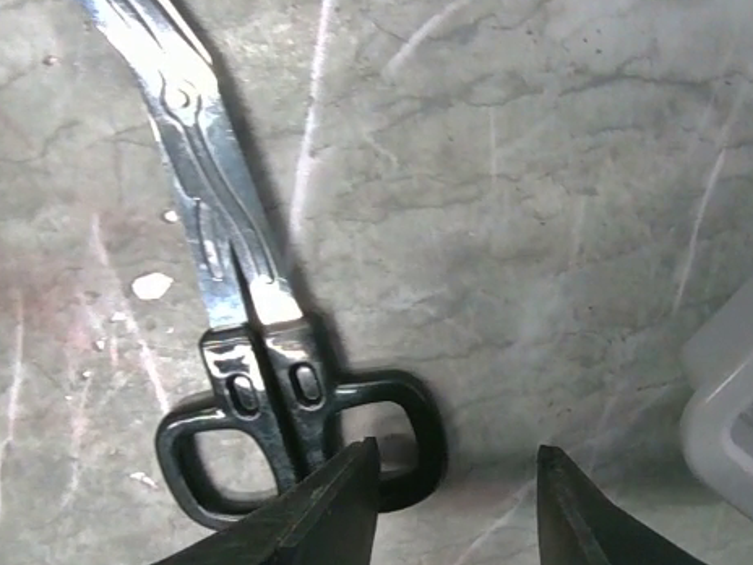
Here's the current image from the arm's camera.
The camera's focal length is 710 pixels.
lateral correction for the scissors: Left.
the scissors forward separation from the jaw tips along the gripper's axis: 1.0 cm.
